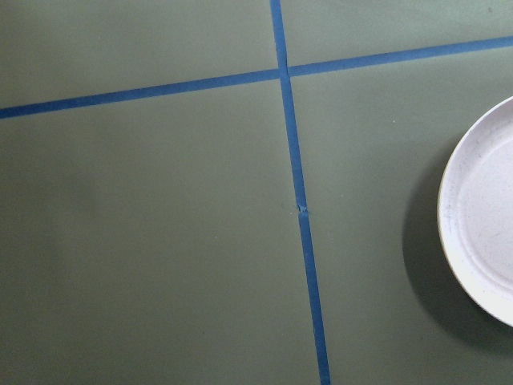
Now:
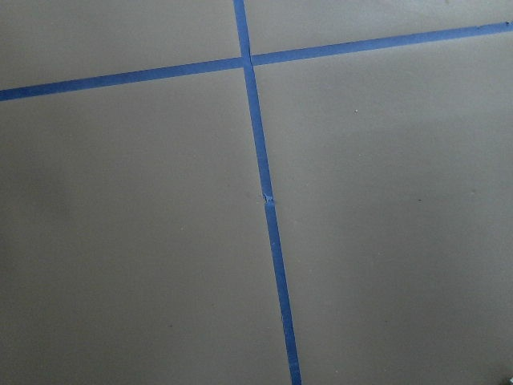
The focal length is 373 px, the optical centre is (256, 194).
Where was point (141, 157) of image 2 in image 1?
[179, 166]
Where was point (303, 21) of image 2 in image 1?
[340, 32]
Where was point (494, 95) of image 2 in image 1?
out of view
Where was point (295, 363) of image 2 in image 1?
[326, 377]
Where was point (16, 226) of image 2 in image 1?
[60, 230]
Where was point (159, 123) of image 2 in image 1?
[196, 133]
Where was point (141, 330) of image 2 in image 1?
[174, 335]
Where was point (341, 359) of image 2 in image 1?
[374, 375]
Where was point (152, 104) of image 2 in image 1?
[190, 115]
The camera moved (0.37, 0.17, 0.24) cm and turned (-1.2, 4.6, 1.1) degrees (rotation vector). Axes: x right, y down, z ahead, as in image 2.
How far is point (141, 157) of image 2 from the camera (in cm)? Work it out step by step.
In image 1: (179, 166)
Lens distortion: small
With the camera's turn undone = (179, 166) rotated by (1.2, -4.6, -1.1) degrees = (146, 159)
Shift in x = 146 - 141 = 5 px, too small to triangulate
Estimated depth ≈ 35.3 cm
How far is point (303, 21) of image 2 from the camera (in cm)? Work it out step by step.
In image 1: (340, 32)
Lens distortion: small
With the camera's turn undone = (340, 32) rotated by (1.2, -4.6, -1.1) degrees = (306, 24)
Shift in x = 306 - 303 = 3 px, too small to triangulate
Estimated depth ≈ 35.8 cm
